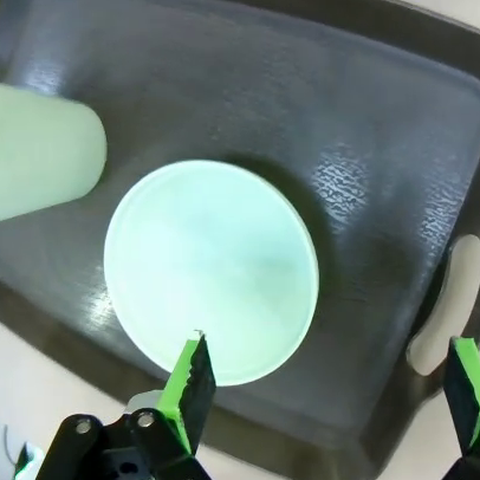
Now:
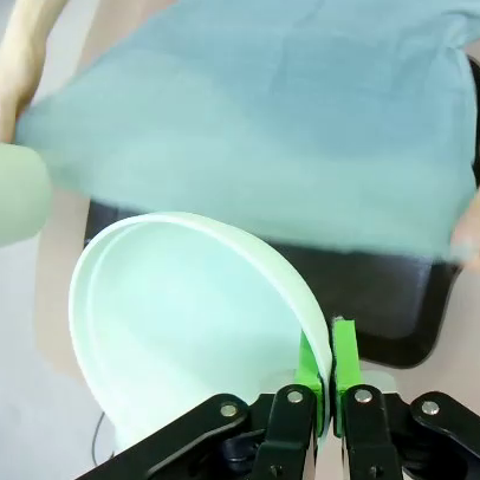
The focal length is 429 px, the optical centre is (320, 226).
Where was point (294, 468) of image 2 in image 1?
on the gripper
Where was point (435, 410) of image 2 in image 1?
on the gripper
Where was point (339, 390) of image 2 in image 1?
on the gripper
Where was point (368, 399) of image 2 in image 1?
on the gripper
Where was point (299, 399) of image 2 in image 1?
on the gripper
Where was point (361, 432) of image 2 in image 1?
on the gripper
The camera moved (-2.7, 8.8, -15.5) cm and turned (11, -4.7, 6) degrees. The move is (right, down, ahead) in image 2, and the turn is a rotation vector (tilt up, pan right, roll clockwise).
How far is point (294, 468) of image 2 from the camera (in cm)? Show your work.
Match in image 1: it moves with the camera, so can't triangulate
Estimated depth ≈ 7.8 cm
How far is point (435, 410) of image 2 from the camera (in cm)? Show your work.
Match in image 1: it moves with the camera, so can't triangulate
Estimated depth ≈ 10.0 cm
